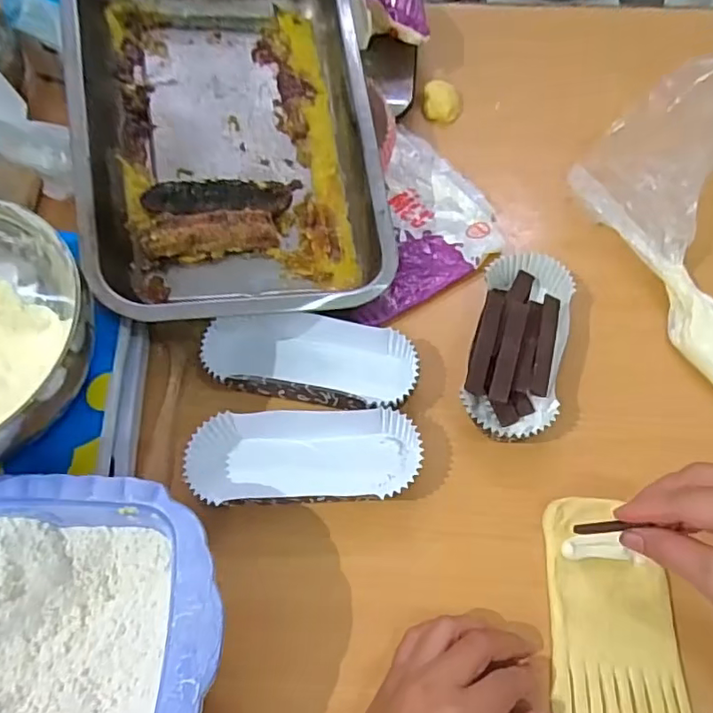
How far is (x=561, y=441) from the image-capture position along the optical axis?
0.373 m

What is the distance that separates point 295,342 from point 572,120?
31.3 cm

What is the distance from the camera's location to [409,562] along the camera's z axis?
342mm

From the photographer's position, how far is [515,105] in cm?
54.5

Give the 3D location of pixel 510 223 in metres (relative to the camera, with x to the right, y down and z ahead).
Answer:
(0.132, -0.107, 0.485)

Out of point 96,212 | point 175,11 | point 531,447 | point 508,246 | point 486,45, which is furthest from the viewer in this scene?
point 486,45

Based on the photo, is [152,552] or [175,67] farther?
[175,67]

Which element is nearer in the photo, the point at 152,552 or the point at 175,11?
the point at 152,552

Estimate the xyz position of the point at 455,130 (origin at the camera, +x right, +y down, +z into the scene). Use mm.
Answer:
(96, -201, 555)

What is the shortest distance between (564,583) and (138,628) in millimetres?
253

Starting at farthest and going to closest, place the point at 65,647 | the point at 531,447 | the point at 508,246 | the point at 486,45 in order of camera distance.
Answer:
1. the point at 486,45
2. the point at 508,246
3. the point at 531,447
4. the point at 65,647

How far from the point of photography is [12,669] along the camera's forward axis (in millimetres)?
315

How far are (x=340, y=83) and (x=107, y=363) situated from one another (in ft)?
0.922

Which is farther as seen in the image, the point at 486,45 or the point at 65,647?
the point at 486,45

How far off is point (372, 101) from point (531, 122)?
0.493ft

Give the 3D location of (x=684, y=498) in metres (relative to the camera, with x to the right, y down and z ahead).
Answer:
(0.164, 0.071, 0.255)

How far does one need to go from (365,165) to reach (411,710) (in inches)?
14.58

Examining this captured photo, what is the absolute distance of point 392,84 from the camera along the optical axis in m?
0.554

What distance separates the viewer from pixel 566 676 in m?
0.290

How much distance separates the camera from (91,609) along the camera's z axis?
0.329m

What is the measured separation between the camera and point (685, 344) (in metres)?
0.388

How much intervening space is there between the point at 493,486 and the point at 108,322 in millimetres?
276

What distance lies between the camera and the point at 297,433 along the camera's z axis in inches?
15.32
